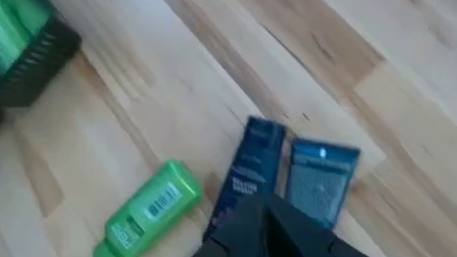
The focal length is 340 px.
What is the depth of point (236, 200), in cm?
24.4
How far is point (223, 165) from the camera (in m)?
0.265
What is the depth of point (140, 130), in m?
0.292
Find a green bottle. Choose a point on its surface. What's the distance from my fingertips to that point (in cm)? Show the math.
Where the fingertips would meet: at (267, 206), depth ≈ 10.9 cm
Green bottle: at (169, 194), depth ≈ 24.9 cm
Ahead = object depth − fingertip depth = 24.9 − 10.9 = 14.0 cm
Right of the fingertips ≈ -5.7 cm
Down from the fingertips ≈ 1.5 cm
Straight-line distance = √(ahead² + right² + down²) = √(14.0² + (-5.7)² + 1.5²) = 15.2 cm
